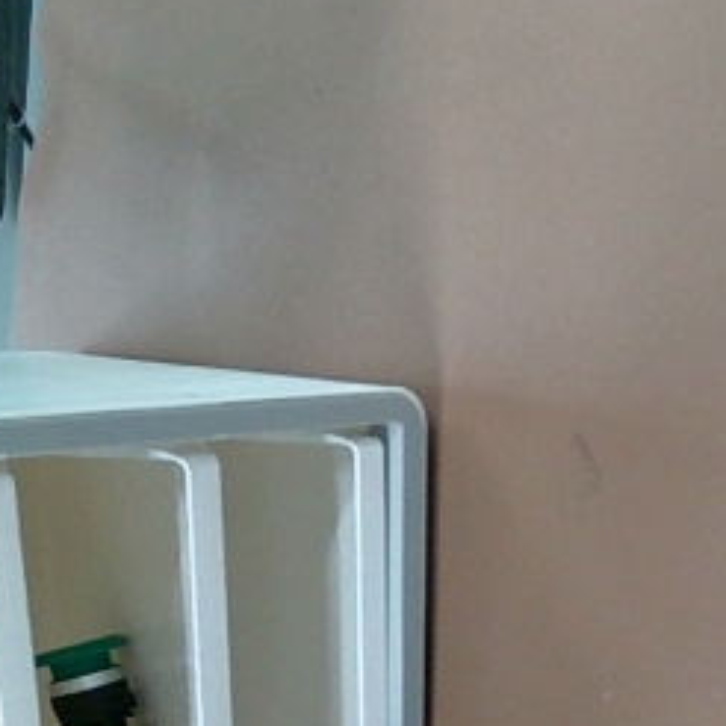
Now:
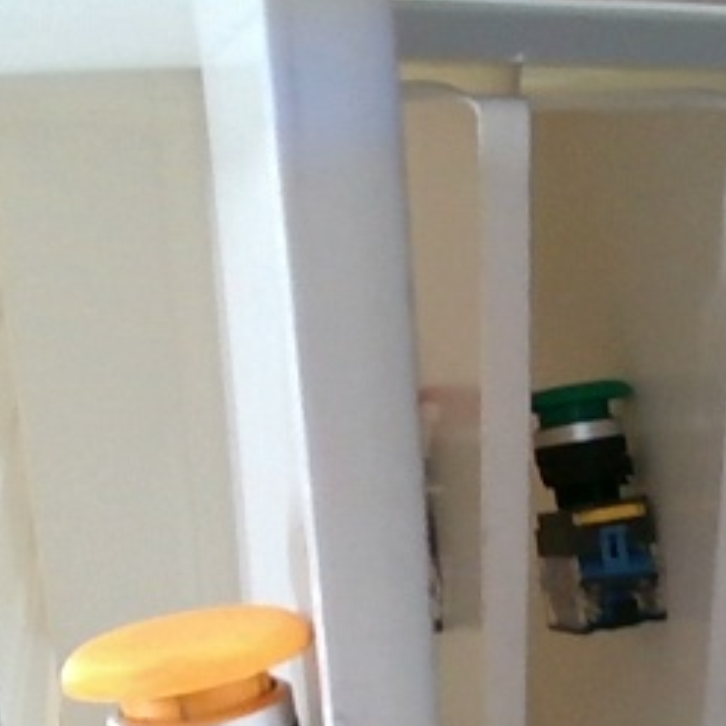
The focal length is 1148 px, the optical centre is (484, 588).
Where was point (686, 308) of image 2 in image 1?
[159, 587]
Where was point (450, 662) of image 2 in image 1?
out of view
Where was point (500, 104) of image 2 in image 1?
out of view
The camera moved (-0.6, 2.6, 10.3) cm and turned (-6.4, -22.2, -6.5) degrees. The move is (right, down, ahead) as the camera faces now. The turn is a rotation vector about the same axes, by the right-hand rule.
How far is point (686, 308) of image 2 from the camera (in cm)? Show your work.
Match in image 1: (159, 587)
Lens distortion: small
With the camera's turn undone = (159, 587) rotated by (6.4, 22.2, 6.5) degrees = (621, 448)
Parallax in y = 448 - 308 = 140 px
Pixels from centre = 448 - 588 = -140 px
Depth = (focal length * move down - pixels from centre * move ahead) / parallax = (1148 * 2.6 - (-140) * 10.3) / 140 = (2984.8 - (-1442)) / 140 = 4426.8 / 140 = 31.6 cm
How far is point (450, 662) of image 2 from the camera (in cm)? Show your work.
Match in image 1: out of view, so can't triangulate
Depth ~ 32.1 cm
